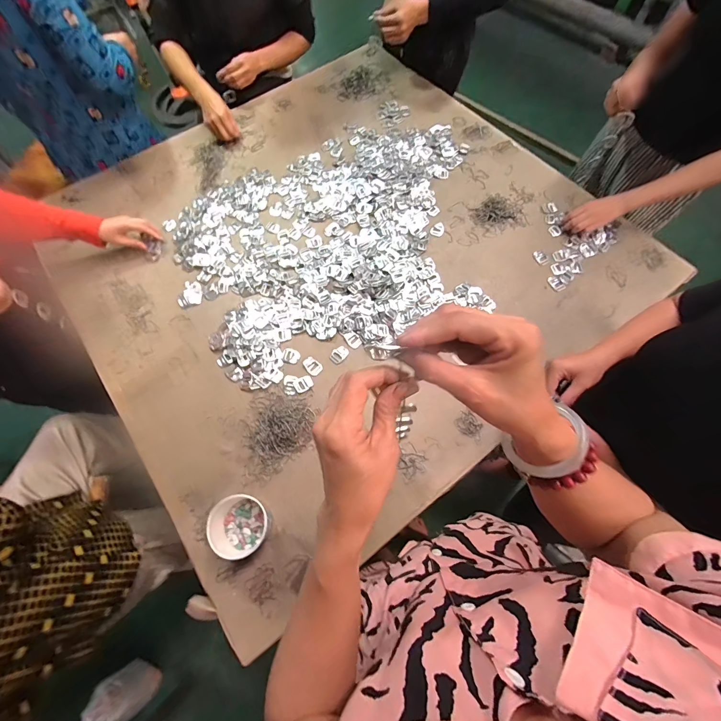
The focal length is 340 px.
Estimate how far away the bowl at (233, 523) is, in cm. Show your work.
Edges: (237, 493), (236, 561)
Physical size: about 11.7 cm
Size in pixels = sqrt((237 - 236)^2 + (561 - 493)^2) = 68 px
Depth = focal length * physical size / size in pixels = 340 * 11.7 / 68 = 58.5 cm
